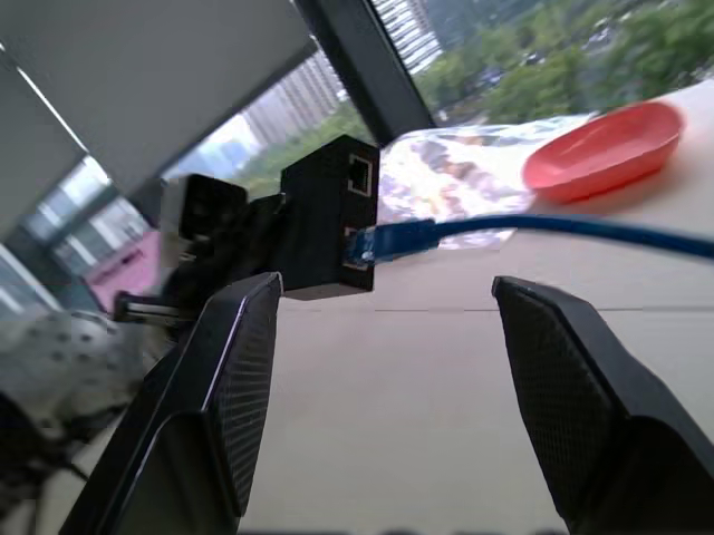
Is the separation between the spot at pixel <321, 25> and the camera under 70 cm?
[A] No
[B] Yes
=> A
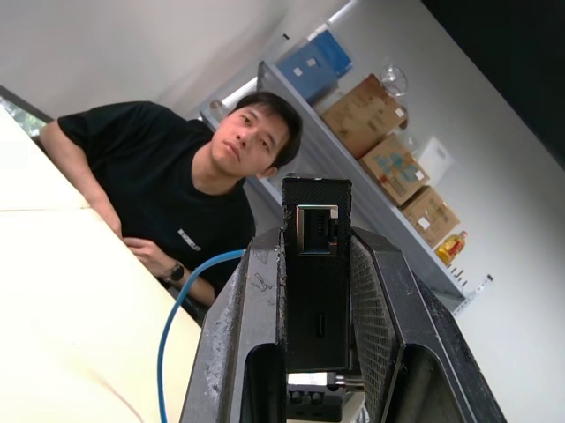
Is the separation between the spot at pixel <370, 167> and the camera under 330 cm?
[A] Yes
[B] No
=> A
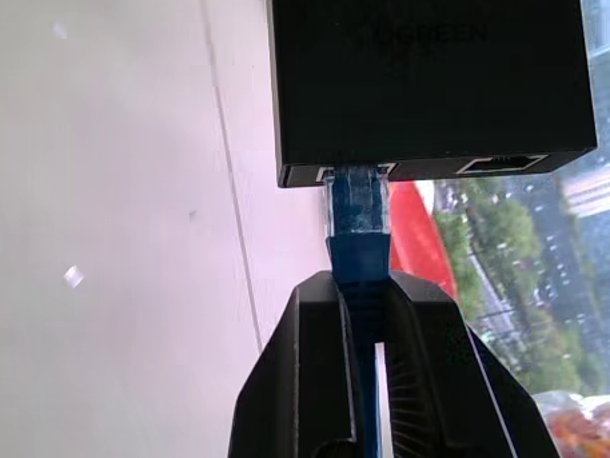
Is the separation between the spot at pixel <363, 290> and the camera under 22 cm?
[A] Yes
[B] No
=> A
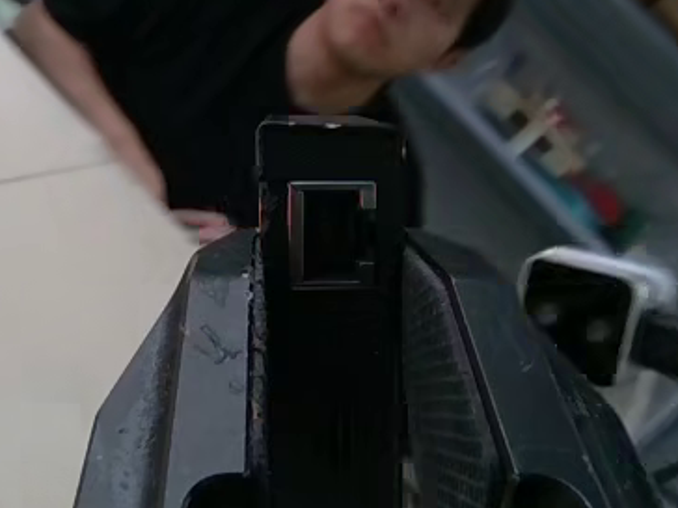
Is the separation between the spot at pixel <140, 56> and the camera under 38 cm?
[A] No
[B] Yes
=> A
